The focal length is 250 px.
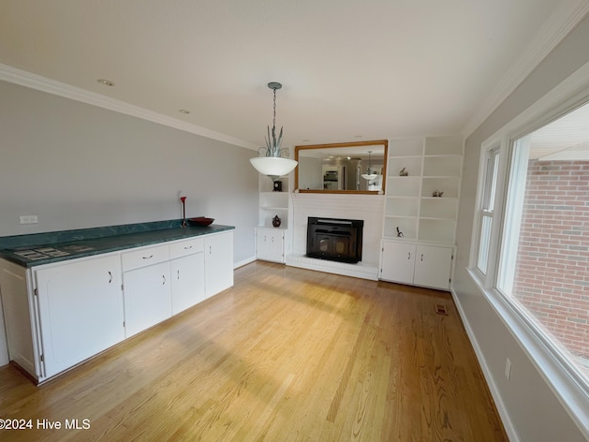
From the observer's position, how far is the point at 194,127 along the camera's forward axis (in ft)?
11.7

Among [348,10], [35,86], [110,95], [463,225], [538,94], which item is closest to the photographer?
[348,10]

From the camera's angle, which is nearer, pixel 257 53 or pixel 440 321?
pixel 257 53

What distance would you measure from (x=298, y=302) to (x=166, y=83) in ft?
9.39

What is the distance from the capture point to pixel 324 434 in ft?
4.98

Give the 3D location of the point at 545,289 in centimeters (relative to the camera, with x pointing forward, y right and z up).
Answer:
(149, 152, -42)

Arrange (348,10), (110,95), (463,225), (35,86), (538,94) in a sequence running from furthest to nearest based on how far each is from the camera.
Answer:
(463,225) > (110,95) > (35,86) > (538,94) > (348,10)

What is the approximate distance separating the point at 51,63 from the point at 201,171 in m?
2.02

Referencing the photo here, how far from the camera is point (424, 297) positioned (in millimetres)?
3631

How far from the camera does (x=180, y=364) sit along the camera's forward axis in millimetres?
2104

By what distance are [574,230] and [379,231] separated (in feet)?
10.6

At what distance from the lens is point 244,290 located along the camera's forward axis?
3664 mm

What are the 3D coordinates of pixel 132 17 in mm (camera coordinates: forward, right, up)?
(1358, -900, 1131)

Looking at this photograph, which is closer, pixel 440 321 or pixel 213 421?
pixel 213 421

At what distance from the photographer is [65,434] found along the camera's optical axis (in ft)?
4.89

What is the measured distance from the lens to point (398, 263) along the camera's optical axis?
4077 mm

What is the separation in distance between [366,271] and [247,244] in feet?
7.76

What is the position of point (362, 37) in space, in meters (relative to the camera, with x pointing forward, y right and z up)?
(1.50, 0.42, 1.12)

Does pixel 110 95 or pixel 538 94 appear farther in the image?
pixel 110 95

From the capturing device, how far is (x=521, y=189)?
189cm

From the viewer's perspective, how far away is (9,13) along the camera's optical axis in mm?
1349

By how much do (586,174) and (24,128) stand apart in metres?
3.84

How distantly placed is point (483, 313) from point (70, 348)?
11.5 feet
